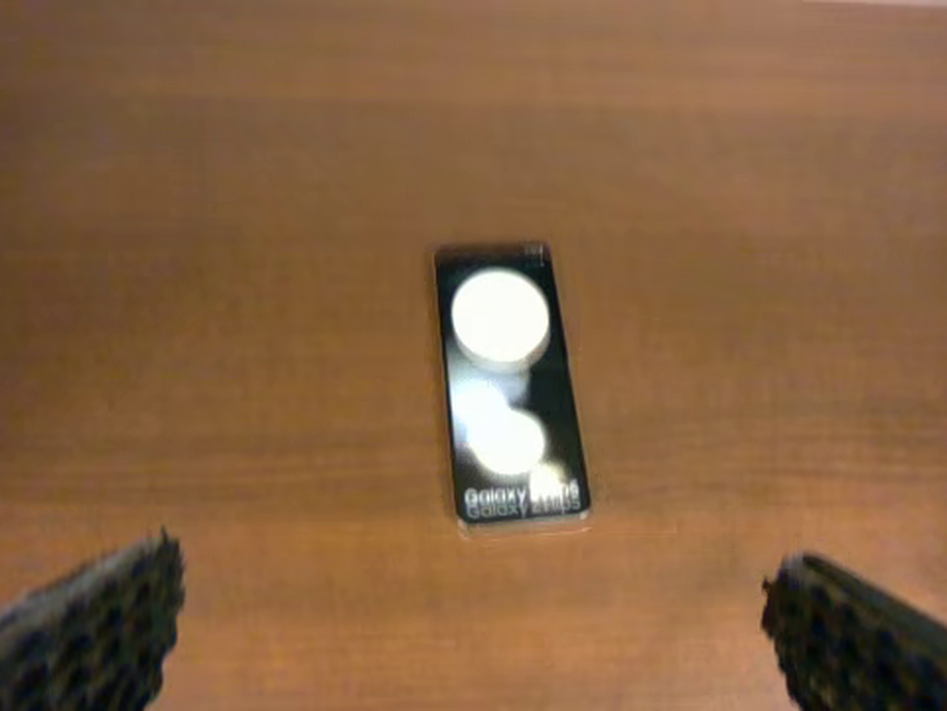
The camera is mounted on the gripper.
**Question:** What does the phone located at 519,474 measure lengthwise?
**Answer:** 161 mm

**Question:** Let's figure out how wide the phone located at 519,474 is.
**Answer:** 69 mm

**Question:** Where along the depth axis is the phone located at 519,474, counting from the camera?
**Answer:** 331 mm

